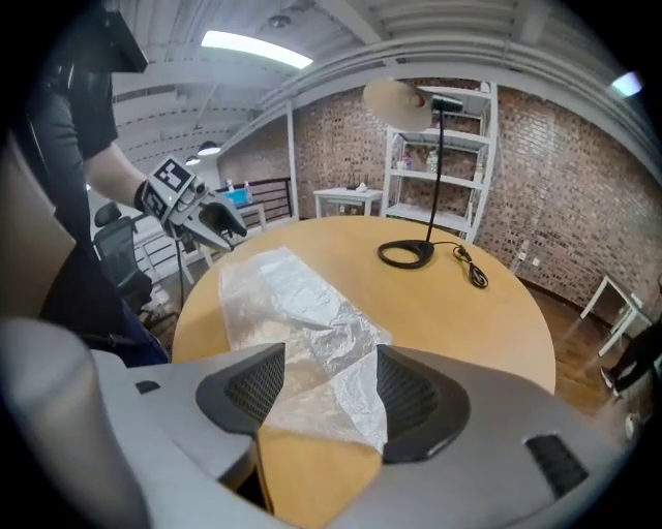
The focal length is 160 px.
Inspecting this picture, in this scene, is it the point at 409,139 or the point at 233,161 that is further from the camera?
the point at 233,161

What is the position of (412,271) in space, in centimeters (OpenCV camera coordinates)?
(20.4, 1.4, 37.6)

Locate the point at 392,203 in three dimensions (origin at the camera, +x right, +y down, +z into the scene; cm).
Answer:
(83.0, -87.2, 200.6)

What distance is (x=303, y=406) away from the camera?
0.144 metres

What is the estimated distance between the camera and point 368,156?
80.03 inches

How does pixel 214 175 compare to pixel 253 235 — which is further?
pixel 214 175

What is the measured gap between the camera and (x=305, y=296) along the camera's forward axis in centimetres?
31.3

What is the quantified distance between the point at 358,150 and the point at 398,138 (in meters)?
0.707

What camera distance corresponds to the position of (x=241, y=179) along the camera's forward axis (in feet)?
13.623

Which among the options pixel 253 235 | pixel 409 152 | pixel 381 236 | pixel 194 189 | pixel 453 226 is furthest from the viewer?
pixel 253 235

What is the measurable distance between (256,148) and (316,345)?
15.747ft

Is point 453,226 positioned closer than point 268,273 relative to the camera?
No

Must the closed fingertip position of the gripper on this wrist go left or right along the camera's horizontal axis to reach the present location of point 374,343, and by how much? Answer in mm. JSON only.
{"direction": "right", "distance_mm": 70}

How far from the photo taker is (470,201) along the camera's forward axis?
4.772 feet

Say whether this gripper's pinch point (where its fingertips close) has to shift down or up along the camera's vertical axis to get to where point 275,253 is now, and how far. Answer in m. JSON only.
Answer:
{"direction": "up", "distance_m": 0.091}

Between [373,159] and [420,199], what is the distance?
2.965ft

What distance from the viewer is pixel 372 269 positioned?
1.277ft

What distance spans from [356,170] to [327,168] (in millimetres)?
584

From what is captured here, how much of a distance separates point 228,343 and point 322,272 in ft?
0.823

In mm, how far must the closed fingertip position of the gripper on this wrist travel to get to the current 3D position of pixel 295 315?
177

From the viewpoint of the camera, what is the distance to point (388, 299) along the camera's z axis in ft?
0.976

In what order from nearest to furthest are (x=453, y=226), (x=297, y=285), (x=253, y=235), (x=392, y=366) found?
(x=392, y=366), (x=297, y=285), (x=453, y=226), (x=253, y=235)

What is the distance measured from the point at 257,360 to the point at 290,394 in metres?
0.135

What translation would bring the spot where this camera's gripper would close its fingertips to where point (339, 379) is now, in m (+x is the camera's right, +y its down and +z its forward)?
(0.016, 0.093, 0.067)

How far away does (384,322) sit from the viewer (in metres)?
0.249

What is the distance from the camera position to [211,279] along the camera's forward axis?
0.363 metres

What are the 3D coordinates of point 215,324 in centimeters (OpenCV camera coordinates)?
(-21.9, 11.1, 24.2)
